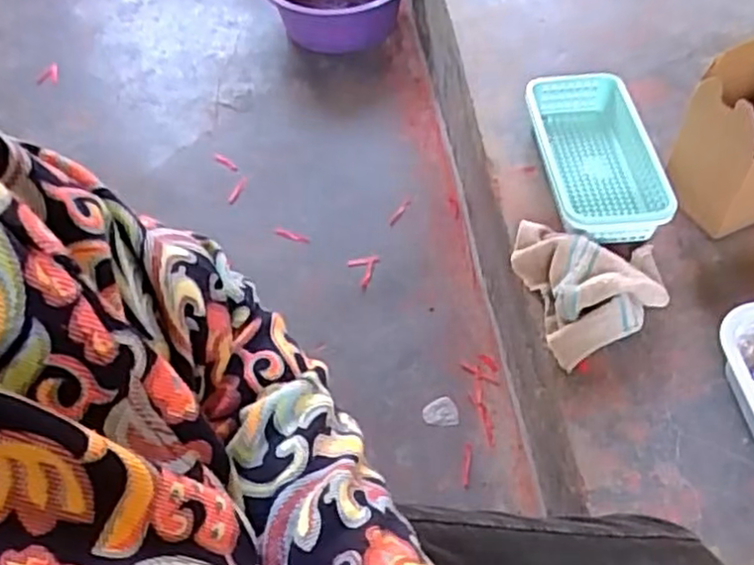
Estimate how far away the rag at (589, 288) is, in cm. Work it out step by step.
Endpoints: (521, 221), (583, 362)
Actual size ≈ 17.6 cm
Apparent size = sqrt((583 - 521)^2 + (362 - 221)^2) = 154 px
Focal length ≈ 700 px
Distance = focal length * actual size / apparent size = 700 * 17.6 / 154 = 80.0 cm
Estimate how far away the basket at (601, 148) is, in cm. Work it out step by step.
Endpoints: (573, 74), (632, 245)
Actual size ≈ 22.6 cm
Apparent size = sqrt((632 - 573)^2 + (245 - 74)^2) = 181 px
Distance = focal length * actual size / apparent size = 700 * 22.6 / 181 = 87.4 cm
